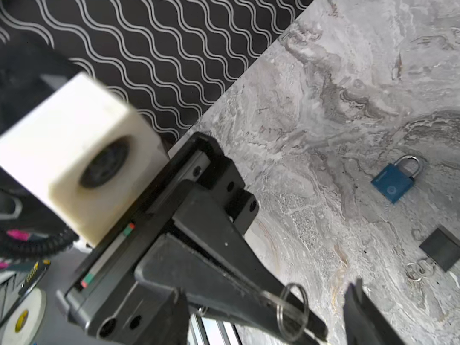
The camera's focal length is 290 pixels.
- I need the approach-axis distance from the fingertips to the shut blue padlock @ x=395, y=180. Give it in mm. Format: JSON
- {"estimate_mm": 229}
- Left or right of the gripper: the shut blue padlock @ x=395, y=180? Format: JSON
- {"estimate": "right"}
